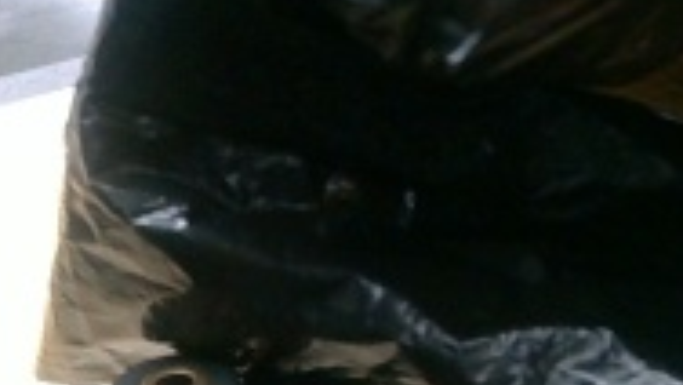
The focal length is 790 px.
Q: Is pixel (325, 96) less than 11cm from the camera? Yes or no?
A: yes
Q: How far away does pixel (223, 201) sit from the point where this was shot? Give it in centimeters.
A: about 6.7cm
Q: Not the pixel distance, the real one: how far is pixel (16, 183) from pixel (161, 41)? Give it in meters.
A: about 0.382m
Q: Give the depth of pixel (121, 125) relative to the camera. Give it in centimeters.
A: about 6.5cm
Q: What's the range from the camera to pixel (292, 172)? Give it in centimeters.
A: about 6.7cm
